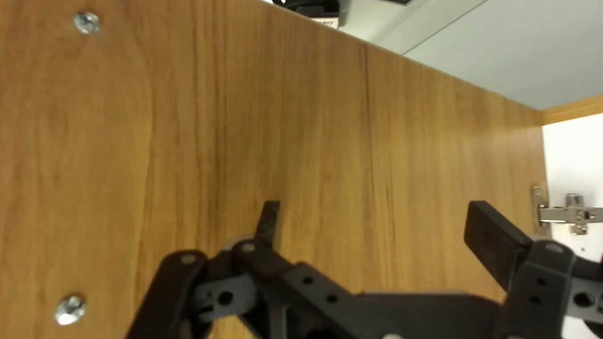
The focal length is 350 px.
<question>Which of point column 586, row 270 and point column 512, row 125 is the camera farther from?</question>
<answer>point column 512, row 125</answer>
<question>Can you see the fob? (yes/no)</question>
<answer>No.</answer>
<question>depth of point column 238, row 311
I need it in centimeters. Just the number.</question>
<answer>11.7</answer>
<question>Give a pixel on the hinge, and its distance along the optical axis in centimeters.</question>
<answer>column 567, row 214, 39.0cm</answer>
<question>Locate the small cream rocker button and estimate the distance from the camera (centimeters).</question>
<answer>Not in the image.</answer>
